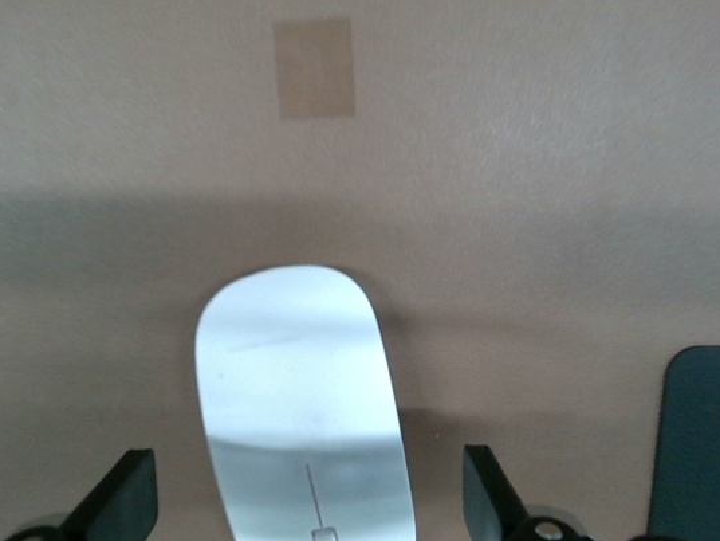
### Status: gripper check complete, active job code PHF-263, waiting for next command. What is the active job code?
PHF-263

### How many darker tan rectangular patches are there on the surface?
There is one darker tan rectangular patch.

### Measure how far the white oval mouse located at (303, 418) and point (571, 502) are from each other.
3.9 inches

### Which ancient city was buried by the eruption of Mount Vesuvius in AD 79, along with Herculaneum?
Pompeii was buried by that eruption.

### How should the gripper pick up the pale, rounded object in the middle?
Close the fingers gently on its left and right sides, because its smooth, shiny top could be slippery.

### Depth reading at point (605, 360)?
6.9 inches

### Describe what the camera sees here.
A shiny white object with a rounded end, which looks like a computer mouse, lies on a tan surface between two dark gripper fingers. A dark item with a rounded corner is partly in view at the right edge. A slightly darker tan patch marks the surface near the top, and soft shadows cross the scene.

